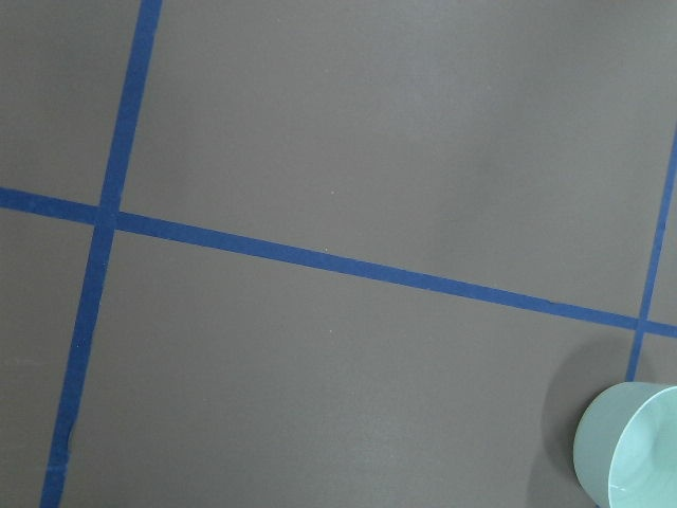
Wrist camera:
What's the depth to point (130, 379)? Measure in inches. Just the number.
10.6
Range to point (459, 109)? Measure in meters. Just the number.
0.324
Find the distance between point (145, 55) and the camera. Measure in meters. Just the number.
0.259
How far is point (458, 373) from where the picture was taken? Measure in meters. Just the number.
0.340
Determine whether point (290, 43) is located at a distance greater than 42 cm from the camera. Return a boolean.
False
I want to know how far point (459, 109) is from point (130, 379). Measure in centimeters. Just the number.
26.0
